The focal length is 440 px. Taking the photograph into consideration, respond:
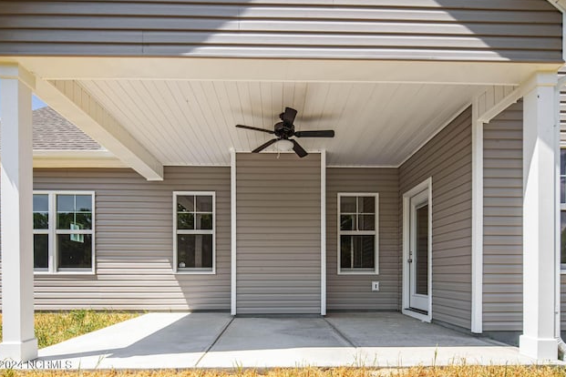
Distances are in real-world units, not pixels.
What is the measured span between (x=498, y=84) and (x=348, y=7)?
4.75ft

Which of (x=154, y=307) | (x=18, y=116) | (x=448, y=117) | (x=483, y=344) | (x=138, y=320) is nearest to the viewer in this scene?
(x=18, y=116)

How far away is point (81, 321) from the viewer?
5929mm

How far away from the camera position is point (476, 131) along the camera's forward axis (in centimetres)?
449

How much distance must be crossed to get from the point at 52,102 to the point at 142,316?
153 inches

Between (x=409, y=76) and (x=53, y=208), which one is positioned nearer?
(x=409, y=76)

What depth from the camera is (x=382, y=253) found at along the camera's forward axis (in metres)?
7.57

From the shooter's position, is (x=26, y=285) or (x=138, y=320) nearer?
(x=26, y=285)

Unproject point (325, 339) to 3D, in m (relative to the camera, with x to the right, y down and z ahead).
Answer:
(0.43, 1.53, 4.49)

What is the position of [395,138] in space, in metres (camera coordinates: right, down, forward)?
(1.54, -0.68, 6.11)

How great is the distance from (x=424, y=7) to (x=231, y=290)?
523cm

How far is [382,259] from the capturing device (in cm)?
756

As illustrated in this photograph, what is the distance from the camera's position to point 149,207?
7.57m

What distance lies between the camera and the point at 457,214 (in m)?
4.93

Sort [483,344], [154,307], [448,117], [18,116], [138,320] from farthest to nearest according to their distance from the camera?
[154,307], [138,320], [448,117], [483,344], [18,116]

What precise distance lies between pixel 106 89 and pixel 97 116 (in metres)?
0.49

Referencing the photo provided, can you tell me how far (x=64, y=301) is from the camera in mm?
7358

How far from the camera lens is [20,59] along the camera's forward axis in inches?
128

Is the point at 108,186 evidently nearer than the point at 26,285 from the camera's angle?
No

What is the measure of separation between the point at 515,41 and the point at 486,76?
322 millimetres

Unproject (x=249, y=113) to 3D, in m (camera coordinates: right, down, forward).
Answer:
(-0.39, -0.87, 5.12)

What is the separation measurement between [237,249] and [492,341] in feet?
12.2

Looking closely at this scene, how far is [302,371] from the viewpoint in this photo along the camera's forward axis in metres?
3.14
